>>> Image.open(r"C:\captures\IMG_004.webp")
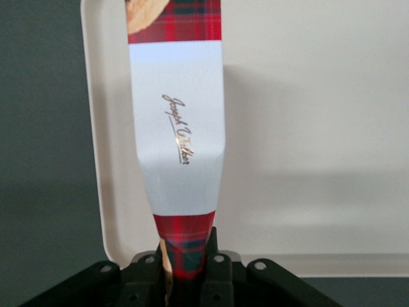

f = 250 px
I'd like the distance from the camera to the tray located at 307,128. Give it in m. 0.226
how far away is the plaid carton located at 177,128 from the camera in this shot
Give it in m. 0.098
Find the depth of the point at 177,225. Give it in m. 0.106
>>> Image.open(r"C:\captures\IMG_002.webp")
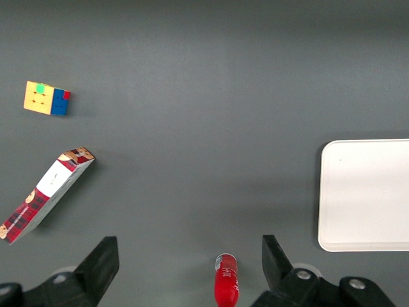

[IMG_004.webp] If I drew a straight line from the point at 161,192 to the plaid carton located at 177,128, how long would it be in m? 0.028
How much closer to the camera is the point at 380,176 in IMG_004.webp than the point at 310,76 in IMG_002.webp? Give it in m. 0.311
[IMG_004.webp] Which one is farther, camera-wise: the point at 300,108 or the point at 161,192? point at 300,108
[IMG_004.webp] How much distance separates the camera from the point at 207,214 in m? 0.107
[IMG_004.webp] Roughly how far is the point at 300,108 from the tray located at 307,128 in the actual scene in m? 0.020
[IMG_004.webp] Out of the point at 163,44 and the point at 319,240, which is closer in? point at 163,44
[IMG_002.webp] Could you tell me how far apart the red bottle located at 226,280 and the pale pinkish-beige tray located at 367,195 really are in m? 0.381
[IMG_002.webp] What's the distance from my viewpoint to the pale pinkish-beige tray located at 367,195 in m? 0.578
